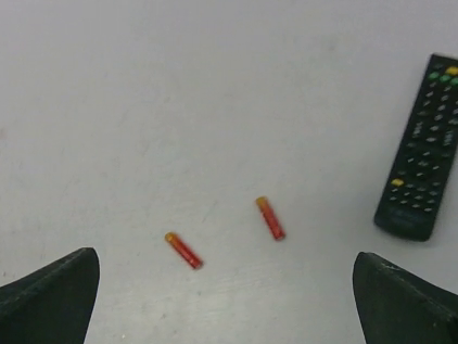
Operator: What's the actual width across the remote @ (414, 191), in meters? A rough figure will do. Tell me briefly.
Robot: Roughly 0.04 m.
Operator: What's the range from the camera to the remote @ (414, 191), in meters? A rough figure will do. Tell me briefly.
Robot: 0.35 m or so.
